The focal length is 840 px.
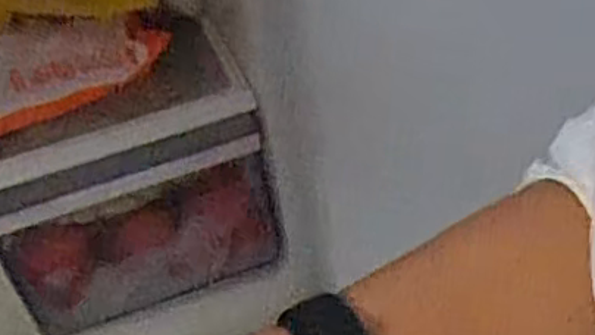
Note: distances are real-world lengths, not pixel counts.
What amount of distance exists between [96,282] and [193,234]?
0.126 m

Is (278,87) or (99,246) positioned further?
(99,246)

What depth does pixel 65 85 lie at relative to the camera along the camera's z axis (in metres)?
0.908

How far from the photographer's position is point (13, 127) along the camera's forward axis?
0.877 m

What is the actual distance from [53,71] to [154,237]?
21.8cm

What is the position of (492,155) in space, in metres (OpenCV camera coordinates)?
(0.213, -0.013, 0.913)

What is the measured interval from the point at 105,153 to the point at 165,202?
110 mm

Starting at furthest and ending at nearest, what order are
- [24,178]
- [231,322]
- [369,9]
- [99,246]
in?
[231,322], [99,246], [24,178], [369,9]

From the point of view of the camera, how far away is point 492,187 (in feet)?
3.108

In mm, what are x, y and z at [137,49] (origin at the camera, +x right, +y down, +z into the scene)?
(-173, -126, 928)

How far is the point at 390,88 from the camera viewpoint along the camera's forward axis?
84.2 cm

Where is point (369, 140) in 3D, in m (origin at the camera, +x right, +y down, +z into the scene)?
(0.078, -0.029, 0.908)

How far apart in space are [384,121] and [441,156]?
84 millimetres

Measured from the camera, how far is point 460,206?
0.977 metres

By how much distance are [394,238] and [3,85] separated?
0.472 meters

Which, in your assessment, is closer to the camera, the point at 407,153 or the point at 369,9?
the point at 369,9

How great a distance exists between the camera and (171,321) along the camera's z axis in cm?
104.5

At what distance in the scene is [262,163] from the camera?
0.944m

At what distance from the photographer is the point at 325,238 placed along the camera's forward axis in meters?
1.021

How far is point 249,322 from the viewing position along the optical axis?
1083 mm

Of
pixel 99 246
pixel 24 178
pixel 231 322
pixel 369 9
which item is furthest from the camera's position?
pixel 231 322

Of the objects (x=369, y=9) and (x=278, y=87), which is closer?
(x=369, y=9)

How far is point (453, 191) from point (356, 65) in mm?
229
